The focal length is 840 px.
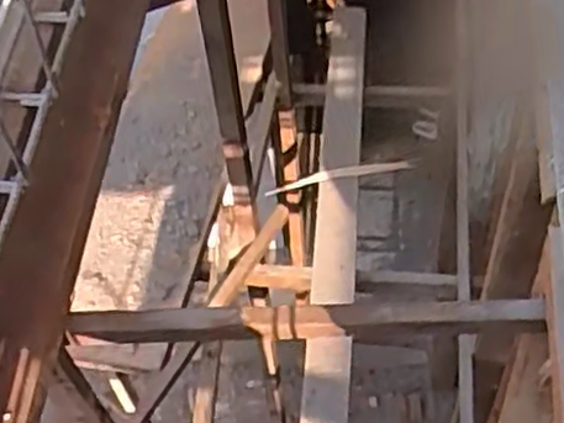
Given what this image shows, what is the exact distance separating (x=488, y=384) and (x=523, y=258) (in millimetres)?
513

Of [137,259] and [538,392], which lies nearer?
[538,392]

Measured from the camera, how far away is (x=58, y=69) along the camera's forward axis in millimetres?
1108

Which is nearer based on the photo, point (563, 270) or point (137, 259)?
point (563, 270)

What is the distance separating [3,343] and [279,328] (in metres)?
0.33

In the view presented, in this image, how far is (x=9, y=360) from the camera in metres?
0.99

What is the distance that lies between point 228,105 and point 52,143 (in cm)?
78.7

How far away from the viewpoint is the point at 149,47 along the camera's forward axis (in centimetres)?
269.6

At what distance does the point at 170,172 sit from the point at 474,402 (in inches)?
42.05

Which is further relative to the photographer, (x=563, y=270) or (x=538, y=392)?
(x=538, y=392)

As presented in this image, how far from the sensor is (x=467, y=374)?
2.05 meters

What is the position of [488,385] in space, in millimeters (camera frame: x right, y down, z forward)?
(513, 433, 2052)

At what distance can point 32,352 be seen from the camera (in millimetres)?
1017

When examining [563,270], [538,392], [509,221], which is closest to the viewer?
[563,270]

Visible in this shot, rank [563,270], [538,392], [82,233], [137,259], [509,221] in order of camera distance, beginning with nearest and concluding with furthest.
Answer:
[563,270]
[82,233]
[538,392]
[509,221]
[137,259]

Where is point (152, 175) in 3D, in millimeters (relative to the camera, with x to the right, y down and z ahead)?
(-374, -97, 2487)

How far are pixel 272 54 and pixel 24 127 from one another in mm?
1613

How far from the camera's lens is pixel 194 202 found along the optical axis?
2.31 m

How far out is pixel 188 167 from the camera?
2.44 m

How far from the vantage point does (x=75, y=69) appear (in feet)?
3.77

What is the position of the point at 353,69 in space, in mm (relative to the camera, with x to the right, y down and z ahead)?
(206, -398, 2485)

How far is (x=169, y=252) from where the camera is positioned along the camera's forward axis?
88.36 inches

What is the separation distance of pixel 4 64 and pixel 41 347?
1.177ft
